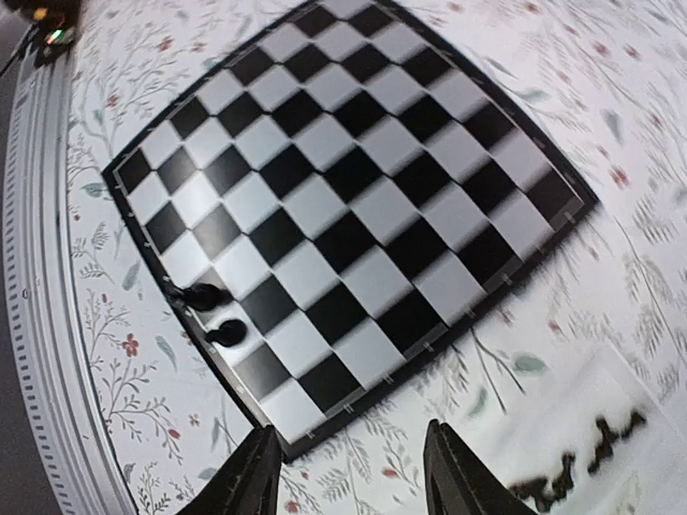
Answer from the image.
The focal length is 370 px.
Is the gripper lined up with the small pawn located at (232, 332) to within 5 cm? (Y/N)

N

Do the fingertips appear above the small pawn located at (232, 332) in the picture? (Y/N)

N

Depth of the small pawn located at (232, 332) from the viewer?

Approximately 22.4 cm

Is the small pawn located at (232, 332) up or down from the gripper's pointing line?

Down

